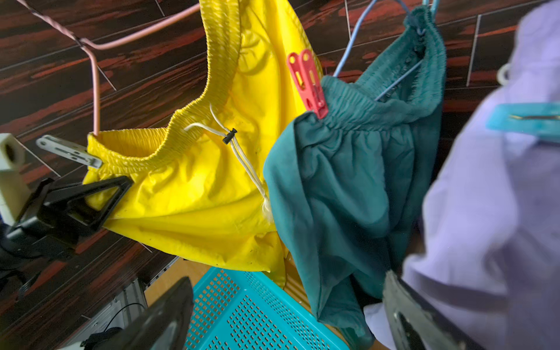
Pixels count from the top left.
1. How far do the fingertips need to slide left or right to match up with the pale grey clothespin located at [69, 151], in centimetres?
left by 26.4
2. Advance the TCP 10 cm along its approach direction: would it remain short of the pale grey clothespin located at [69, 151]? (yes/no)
yes
